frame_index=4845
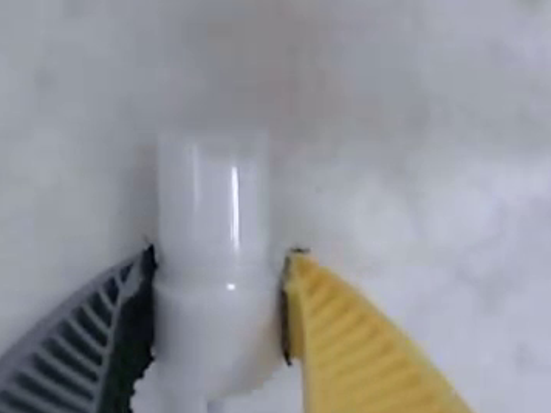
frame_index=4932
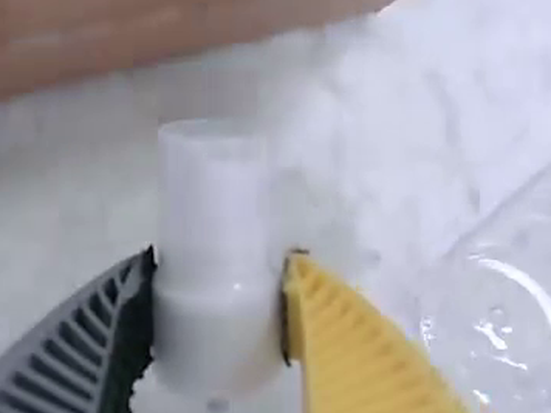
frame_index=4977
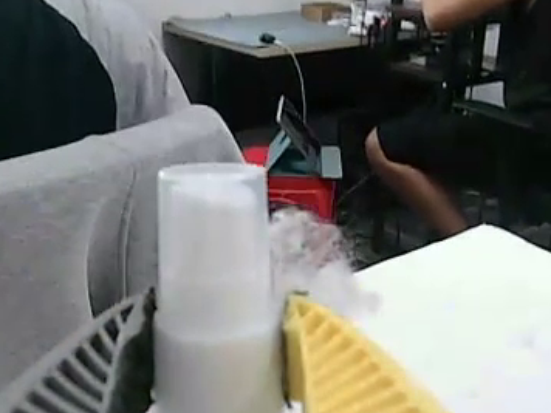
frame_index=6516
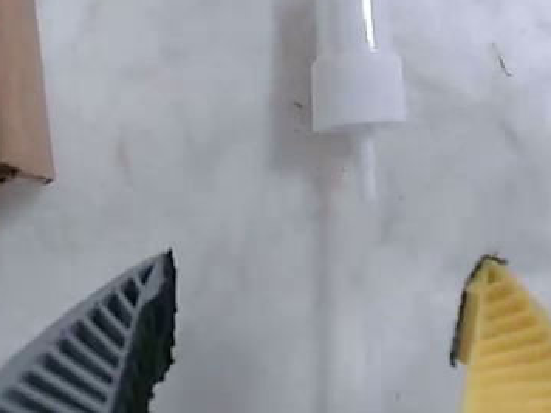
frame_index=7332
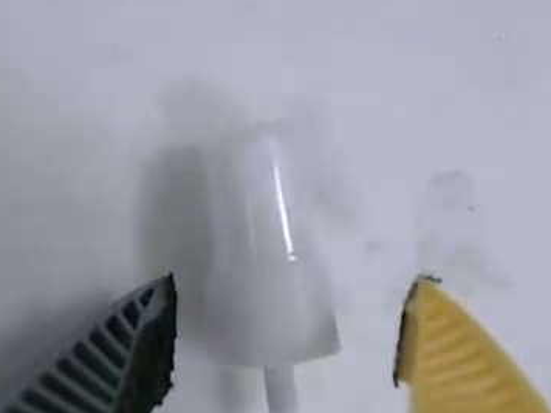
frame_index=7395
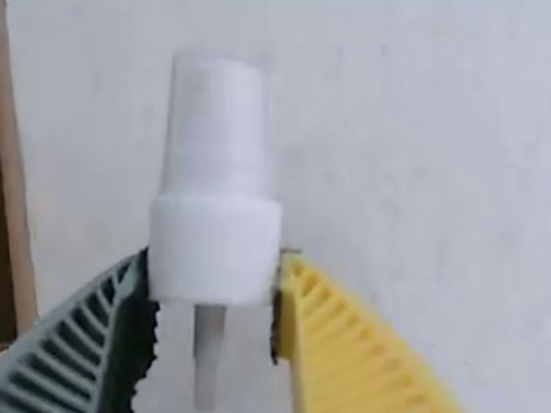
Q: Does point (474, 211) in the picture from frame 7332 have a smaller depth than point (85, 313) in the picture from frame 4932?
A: No.
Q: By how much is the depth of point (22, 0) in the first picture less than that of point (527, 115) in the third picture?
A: 1.605 m.
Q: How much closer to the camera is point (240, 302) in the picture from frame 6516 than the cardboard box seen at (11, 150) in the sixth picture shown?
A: 0.105 m.
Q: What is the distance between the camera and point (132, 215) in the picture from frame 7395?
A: 0.329 m.
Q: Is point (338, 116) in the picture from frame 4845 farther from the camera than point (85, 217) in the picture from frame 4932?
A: No.
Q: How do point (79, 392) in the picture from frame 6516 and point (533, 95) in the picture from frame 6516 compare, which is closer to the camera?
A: Point (79, 392) in the picture from frame 6516.
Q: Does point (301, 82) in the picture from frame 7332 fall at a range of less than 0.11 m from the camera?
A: No.
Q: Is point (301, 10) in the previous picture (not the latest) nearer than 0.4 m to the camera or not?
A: Yes.
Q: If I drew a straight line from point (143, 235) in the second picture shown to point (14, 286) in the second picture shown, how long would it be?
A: 0.035 m.
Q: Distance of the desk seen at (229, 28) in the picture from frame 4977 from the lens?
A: 2.237 m.
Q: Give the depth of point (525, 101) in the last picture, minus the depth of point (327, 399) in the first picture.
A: 0.286 m.
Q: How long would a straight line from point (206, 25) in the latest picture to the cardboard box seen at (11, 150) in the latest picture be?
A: 0.119 m.
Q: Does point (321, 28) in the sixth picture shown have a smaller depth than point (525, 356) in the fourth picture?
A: No.
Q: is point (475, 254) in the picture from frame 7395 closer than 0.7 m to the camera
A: Yes.
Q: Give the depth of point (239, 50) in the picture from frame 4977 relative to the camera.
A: 1.995 m.
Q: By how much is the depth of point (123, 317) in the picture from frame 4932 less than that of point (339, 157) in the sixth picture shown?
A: 0.249 m.
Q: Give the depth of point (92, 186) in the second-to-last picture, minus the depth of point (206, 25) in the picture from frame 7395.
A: -0.194 m.
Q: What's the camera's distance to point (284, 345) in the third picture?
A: 0.120 m.
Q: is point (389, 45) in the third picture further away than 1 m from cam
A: Yes.
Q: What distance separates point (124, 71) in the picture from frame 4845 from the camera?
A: 0.123 m.
